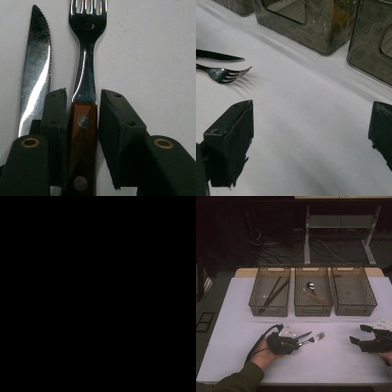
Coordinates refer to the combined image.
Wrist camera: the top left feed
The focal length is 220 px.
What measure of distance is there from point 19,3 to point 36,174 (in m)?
0.124

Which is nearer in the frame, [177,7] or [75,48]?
[75,48]

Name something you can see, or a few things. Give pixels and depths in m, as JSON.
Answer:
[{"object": "fork", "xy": [87, 22], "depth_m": 0.138}, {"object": "serrated knife", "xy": [36, 68], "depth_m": 0.120}]

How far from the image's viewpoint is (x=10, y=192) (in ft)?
0.153

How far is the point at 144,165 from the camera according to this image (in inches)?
2.74

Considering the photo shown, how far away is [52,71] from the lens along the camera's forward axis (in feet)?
0.403

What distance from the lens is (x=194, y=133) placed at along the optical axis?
0.403ft

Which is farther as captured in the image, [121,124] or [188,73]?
[188,73]

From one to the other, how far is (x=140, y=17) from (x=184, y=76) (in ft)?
0.158

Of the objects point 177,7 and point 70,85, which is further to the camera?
point 177,7

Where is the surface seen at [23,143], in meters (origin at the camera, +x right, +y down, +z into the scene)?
(-0.023, 0.014, 0.065)

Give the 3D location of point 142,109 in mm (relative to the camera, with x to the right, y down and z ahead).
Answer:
(23, 6, 123)

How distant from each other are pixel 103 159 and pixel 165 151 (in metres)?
0.032

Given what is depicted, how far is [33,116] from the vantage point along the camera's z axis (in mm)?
110

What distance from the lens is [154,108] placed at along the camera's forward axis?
0.410 ft

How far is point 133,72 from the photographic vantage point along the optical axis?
0.433 ft

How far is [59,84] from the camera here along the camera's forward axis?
0.396 feet

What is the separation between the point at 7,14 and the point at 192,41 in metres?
0.119
